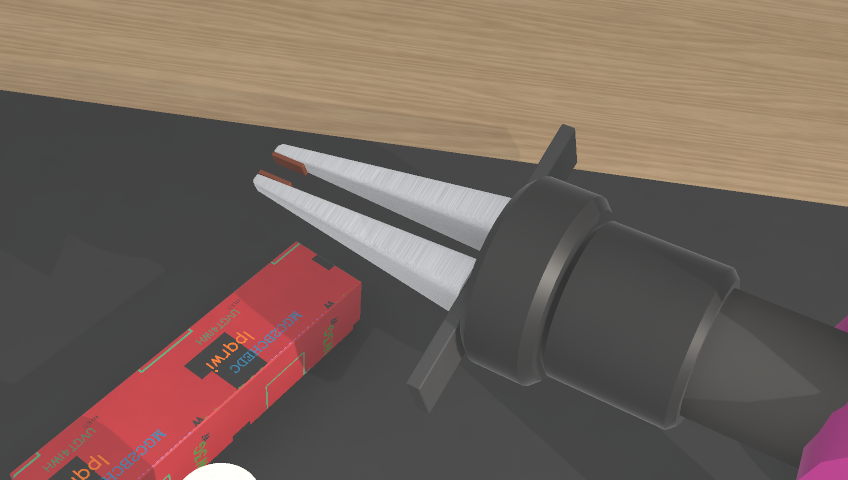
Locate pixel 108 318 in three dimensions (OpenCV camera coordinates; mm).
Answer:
(-180, 45, 601)

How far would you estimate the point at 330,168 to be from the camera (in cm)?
43.1

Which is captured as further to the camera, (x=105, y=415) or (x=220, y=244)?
(x=220, y=244)

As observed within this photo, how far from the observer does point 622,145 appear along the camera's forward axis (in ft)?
6.30

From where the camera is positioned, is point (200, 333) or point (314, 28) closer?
point (200, 333)

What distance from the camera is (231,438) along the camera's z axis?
54.7 cm

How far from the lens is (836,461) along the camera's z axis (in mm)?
316

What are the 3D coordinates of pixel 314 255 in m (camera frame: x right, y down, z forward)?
(-0.062, 0.009, 0.596)

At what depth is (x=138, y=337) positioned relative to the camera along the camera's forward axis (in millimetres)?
593

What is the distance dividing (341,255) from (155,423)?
0.18m

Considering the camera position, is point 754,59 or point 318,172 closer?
point 318,172

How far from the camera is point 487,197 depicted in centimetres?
40.4

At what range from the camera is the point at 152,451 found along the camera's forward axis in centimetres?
50.0

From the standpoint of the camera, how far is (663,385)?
0.35 meters

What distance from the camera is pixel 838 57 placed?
216.3 centimetres

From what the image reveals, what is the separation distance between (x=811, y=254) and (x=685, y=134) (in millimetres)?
1314

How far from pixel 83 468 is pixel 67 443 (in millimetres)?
17

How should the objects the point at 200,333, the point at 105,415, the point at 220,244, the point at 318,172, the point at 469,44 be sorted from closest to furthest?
the point at 318,172, the point at 105,415, the point at 200,333, the point at 220,244, the point at 469,44

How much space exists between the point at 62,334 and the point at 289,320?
0.442ft

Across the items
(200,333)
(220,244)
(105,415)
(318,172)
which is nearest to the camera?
(318,172)

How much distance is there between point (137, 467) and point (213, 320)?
9.3 cm

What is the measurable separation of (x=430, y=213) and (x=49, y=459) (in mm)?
226

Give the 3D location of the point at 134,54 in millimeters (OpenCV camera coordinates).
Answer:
(-551, -353, 2005)
